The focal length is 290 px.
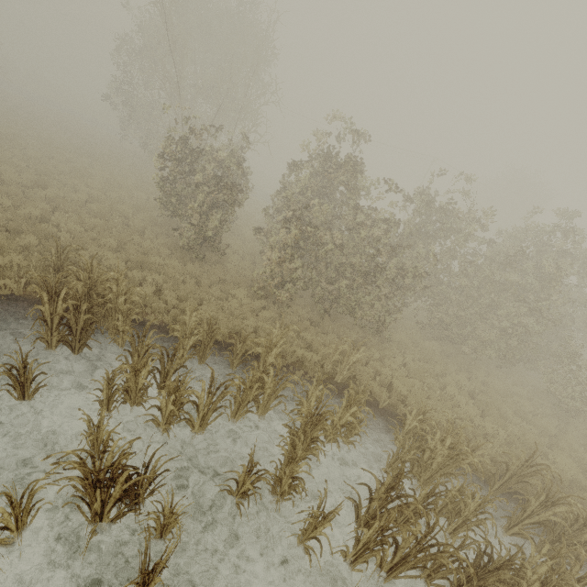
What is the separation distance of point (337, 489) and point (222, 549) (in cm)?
253

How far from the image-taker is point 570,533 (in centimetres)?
547

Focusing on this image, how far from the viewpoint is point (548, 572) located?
4.88 metres

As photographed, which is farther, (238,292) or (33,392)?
(238,292)

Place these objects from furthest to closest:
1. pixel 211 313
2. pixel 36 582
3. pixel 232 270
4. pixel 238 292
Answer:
pixel 232 270
pixel 238 292
pixel 211 313
pixel 36 582

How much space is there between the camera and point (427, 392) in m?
9.98

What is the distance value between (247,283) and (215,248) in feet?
6.25

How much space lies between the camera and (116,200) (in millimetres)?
14648

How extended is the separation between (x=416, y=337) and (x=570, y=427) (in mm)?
6153

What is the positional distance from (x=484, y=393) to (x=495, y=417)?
2.20m

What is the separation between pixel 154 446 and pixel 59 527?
160cm

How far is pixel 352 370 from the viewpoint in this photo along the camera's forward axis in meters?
8.73

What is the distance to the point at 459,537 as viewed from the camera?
5699mm

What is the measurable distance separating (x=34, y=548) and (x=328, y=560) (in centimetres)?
438

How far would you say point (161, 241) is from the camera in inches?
478

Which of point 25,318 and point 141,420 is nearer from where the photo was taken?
point 141,420

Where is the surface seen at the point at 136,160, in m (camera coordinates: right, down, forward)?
(-12.80, -10.86, 23.89)

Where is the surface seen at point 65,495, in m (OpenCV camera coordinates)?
(-3.49, 3.10, 4.50)

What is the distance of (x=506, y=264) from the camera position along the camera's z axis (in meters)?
11.9

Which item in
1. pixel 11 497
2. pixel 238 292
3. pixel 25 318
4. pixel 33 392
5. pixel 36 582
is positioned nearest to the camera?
pixel 11 497

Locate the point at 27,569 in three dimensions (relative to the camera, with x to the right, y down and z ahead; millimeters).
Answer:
(-3410, 3540, 3770)

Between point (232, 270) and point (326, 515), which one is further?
point (232, 270)

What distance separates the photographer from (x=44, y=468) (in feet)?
15.4
